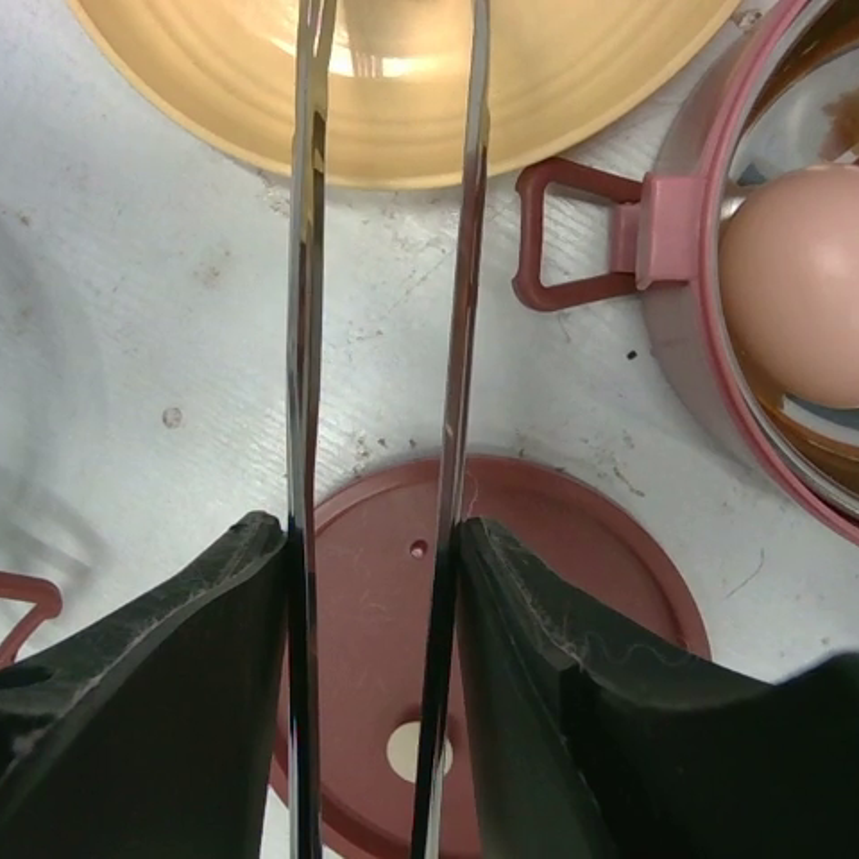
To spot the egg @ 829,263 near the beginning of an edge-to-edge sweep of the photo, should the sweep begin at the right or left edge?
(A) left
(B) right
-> B
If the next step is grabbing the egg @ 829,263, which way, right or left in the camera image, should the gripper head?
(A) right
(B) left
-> A
